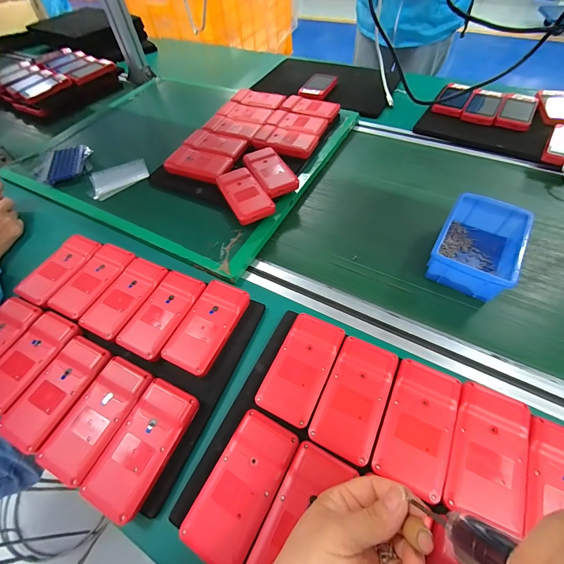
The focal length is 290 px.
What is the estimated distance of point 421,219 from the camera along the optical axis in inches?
19.48

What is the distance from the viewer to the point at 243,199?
47.2 centimetres

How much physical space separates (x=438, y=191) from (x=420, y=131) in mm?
184

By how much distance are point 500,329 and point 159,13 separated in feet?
5.191

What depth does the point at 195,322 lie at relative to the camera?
1.211 feet

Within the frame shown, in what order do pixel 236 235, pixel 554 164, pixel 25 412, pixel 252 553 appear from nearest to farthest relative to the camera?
pixel 252 553 → pixel 25 412 → pixel 236 235 → pixel 554 164

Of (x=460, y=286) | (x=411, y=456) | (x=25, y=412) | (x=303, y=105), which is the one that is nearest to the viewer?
(x=411, y=456)

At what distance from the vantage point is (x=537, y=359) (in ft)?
1.158

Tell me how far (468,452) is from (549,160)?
1.824 feet

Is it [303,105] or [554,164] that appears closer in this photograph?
[554,164]

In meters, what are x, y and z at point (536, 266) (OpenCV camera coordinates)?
(0.384, -0.023, 0.436)

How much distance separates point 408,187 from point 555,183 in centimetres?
24.3

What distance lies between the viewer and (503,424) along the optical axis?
11.17 inches

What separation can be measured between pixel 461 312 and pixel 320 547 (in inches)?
13.06

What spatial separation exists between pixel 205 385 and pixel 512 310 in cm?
40.7

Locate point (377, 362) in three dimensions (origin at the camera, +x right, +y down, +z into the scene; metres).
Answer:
(0.107, 0.090, 0.323)

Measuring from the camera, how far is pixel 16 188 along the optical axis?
1.954 ft

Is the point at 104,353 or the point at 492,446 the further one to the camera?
the point at 104,353

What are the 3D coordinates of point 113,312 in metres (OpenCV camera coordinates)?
(-0.227, 0.041, 0.388)

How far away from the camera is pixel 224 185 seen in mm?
497

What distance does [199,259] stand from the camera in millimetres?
437

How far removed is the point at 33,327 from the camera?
382 millimetres

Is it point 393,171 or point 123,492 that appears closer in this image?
point 123,492
